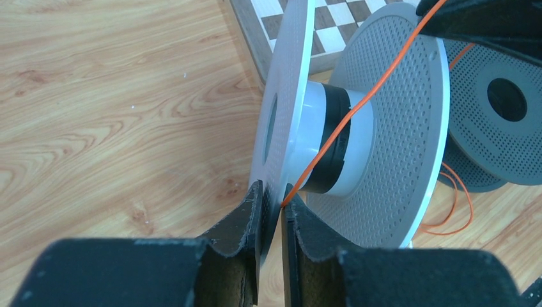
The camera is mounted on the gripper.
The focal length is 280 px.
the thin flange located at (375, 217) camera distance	15 cm.
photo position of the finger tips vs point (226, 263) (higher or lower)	Higher.
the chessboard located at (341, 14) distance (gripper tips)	29 cm.
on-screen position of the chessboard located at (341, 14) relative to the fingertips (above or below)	Above.
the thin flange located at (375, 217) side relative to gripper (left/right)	Right.
